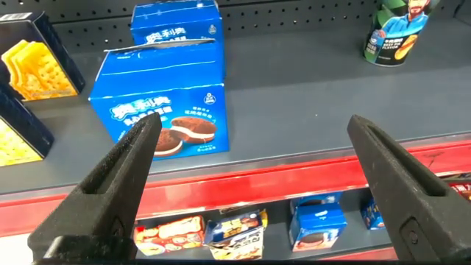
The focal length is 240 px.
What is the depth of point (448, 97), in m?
0.312
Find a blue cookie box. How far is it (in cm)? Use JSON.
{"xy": [372, 216], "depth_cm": 56.3}
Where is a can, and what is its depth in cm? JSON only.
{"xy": [401, 15], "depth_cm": 30.9}
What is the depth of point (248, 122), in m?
0.291
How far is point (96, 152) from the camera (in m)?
0.271
